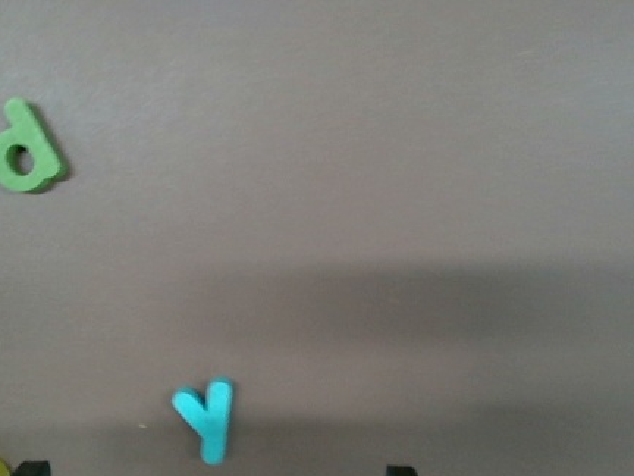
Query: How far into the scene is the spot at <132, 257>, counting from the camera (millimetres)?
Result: 221 millimetres
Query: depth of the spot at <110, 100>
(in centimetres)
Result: 22 centimetres
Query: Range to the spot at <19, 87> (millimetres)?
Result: 213 millimetres
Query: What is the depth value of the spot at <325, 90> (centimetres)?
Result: 22 centimetres
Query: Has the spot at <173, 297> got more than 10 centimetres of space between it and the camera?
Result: Yes
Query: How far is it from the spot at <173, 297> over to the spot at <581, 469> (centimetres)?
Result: 18 centimetres
